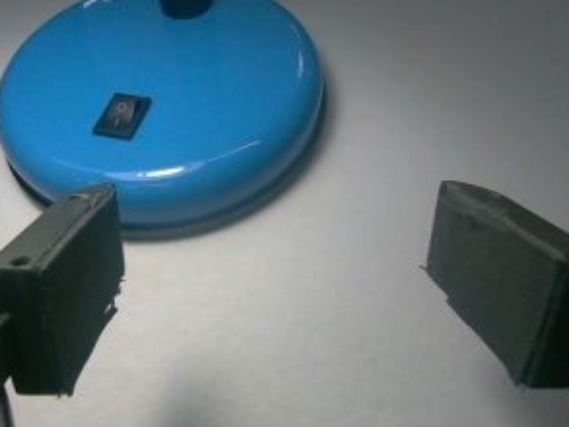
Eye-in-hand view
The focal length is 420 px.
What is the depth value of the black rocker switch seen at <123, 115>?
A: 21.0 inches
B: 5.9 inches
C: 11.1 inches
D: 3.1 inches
B
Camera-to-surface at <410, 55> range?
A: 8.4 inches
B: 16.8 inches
A
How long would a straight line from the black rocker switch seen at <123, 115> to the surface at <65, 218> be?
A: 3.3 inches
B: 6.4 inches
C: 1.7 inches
A
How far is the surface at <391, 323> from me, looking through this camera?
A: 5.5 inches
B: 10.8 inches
A
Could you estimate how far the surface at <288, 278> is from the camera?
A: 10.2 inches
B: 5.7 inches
B
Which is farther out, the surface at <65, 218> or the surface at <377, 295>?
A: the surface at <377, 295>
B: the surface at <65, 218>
A
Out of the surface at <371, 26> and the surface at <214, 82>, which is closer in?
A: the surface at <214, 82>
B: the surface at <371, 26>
A
